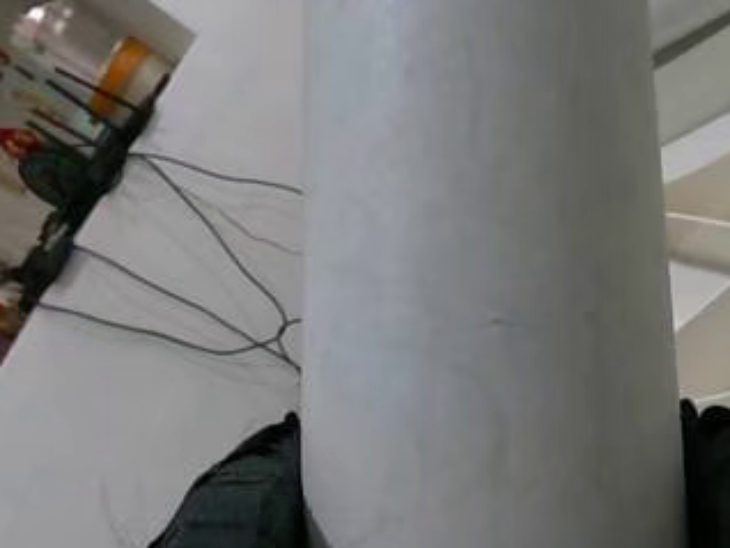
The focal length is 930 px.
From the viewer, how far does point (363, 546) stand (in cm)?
7.6

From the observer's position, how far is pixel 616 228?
82 millimetres

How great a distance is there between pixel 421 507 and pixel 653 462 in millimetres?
21

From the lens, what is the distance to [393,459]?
77mm

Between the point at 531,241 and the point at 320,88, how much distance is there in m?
0.026

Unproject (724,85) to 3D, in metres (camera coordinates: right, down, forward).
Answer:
(0.125, -0.065, 0.325)

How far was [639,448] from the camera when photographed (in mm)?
78

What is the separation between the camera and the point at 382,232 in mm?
82

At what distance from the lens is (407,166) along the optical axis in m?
0.082

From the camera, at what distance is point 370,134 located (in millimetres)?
84

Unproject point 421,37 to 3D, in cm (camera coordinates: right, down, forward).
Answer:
(0.5, -2.1, 8.4)

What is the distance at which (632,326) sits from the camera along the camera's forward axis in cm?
8.1

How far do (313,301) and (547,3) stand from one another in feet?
0.113

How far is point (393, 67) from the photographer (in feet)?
0.277

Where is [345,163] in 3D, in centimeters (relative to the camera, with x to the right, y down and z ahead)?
(-0.2, -1.0, 8.6)

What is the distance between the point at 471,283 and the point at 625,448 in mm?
19
